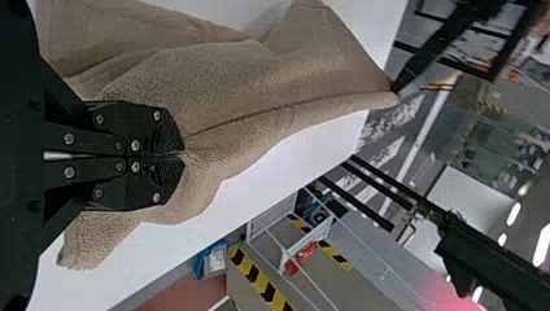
Where along the depth axis is pixel (332, 277), counting from the camera?
2.22 m.

pixel (275, 179) or pixel (410, 258) nearer to camera
Pixel (275, 179).

From where this photo was taken, how far away is pixel (228, 240)?
2.24 m.

